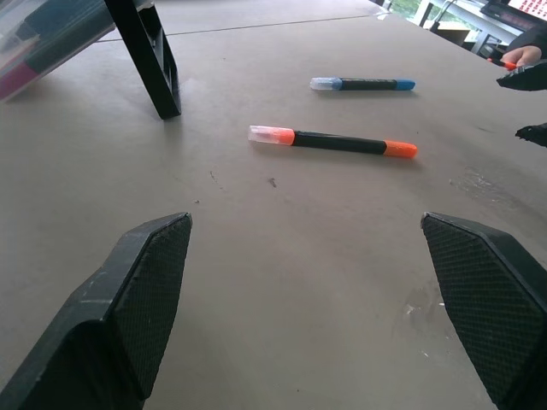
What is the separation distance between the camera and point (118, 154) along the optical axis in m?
0.199

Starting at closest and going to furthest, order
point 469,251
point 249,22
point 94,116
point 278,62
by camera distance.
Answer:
point 469,251 → point 94,116 → point 278,62 → point 249,22

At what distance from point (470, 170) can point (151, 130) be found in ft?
0.849

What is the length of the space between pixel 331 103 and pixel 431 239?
0.242 m

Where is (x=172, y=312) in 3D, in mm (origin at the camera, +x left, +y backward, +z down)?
(25, -82, 26)

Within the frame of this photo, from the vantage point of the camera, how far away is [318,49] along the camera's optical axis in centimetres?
41.6

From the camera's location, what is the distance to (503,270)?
67 millimetres

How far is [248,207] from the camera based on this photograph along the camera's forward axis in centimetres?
19.2

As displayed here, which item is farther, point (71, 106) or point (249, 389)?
point (71, 106)

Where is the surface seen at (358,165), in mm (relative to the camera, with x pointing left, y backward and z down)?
(-64, -253, -31)

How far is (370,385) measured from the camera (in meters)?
0.135

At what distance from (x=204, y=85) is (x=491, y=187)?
0.251 meters

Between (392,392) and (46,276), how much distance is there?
0.484 ft

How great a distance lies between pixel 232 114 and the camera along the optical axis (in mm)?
260

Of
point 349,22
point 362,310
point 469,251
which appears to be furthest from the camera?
point 349,22

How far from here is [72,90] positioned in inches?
9.16

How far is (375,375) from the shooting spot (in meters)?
0.139

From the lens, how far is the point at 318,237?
0.620ft

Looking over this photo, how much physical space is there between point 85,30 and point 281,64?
0.674 ft

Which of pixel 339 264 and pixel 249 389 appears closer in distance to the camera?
pixel 249 389

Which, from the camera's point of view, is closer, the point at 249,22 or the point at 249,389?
the point at 249,389

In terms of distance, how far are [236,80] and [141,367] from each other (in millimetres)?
276

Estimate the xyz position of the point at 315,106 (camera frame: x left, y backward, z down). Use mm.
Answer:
(-38, -303, -91)
